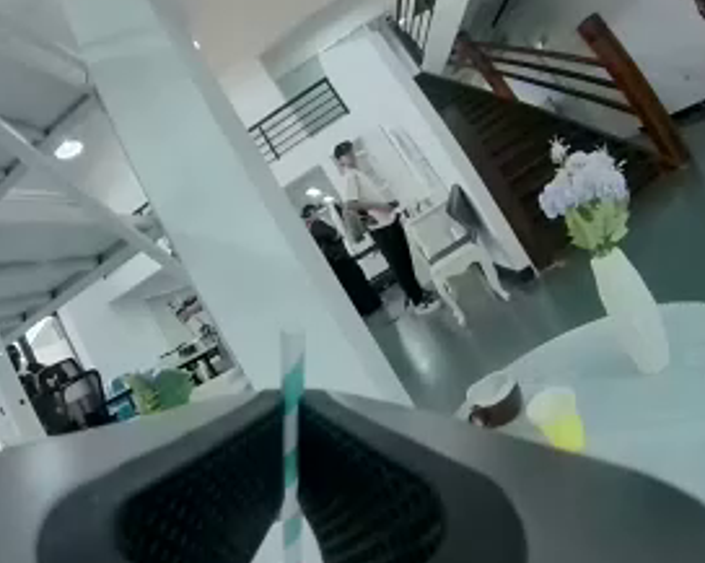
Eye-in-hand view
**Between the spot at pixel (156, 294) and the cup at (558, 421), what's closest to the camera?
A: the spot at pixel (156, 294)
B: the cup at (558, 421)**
B

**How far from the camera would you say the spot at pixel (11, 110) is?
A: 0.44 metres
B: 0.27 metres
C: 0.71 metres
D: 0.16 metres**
C

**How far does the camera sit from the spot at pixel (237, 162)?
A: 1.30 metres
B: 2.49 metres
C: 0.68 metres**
C

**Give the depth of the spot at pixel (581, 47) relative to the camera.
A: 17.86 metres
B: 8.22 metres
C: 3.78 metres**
C

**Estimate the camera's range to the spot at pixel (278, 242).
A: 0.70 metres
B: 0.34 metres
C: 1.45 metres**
A

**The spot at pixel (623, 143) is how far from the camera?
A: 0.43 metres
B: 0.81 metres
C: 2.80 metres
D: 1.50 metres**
C

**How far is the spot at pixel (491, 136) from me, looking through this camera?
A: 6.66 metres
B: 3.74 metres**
B

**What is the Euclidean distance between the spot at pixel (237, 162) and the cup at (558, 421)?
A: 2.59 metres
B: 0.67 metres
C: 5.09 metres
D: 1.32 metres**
B

